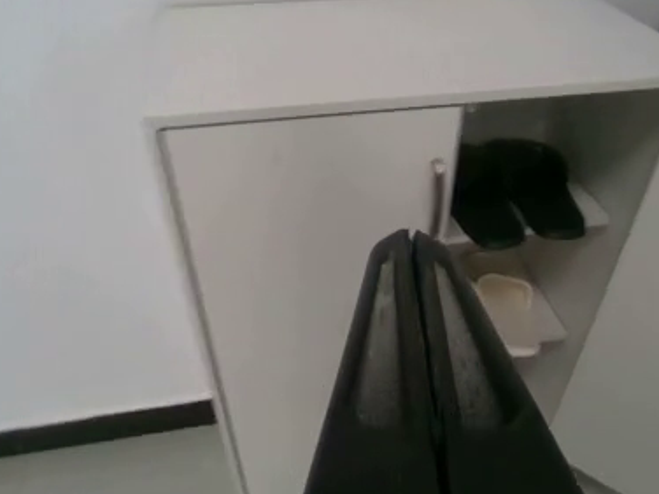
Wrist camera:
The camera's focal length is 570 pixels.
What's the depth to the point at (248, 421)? 78.1 centimetres
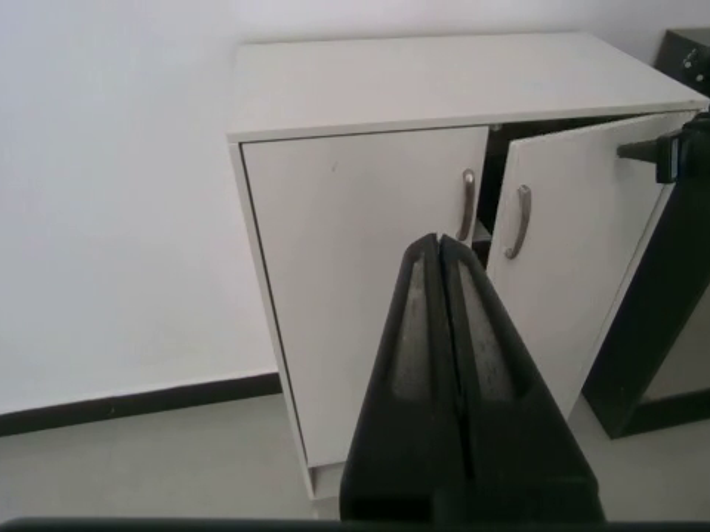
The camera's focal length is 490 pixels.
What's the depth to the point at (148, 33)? 69.2 centimetres
